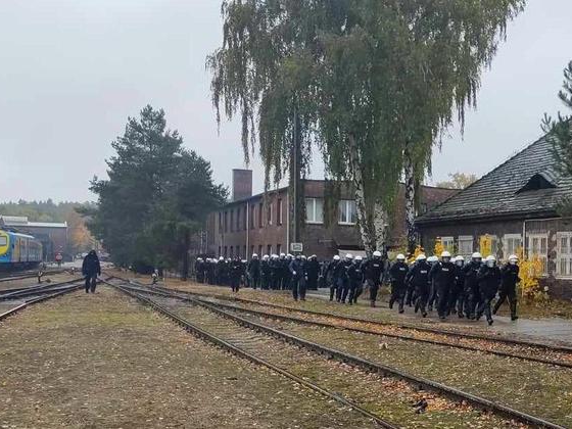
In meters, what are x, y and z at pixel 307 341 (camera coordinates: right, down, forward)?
(0.40, 2.34, 14.40)

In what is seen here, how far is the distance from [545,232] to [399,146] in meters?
6.07

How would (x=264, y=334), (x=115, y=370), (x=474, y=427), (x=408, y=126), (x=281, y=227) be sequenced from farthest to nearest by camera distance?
(x=281, y=227), (x=408, y=126), (x=264, y=334), (x=115, y=370), (x=474, y=427)

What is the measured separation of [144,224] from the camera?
62309 mm

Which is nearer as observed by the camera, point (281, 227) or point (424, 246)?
point (424, 246)

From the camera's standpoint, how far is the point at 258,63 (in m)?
32.4

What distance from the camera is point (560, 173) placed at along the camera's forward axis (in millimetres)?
13766

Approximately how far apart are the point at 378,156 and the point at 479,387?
756 inches

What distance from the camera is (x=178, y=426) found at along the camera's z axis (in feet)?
26.1

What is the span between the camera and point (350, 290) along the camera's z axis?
2644 cm

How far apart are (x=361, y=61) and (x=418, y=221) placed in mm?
9059

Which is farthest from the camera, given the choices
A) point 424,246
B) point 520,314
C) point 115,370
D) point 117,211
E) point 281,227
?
point 117,211

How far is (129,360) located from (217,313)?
9.46 m

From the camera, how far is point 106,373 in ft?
37.3

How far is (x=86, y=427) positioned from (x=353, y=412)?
2.84m

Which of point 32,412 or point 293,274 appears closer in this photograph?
point 32,412

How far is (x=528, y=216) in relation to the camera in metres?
26.8

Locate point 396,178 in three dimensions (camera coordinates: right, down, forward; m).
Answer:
(4.31, -1.41, 30.38)

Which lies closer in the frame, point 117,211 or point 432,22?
point 432,22

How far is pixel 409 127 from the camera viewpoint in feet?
91.6

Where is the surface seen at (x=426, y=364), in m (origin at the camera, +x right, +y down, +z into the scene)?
(2.18, 2.33, 12.13)

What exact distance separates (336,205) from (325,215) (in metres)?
0.64

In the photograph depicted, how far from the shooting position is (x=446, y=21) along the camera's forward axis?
96.3 feet
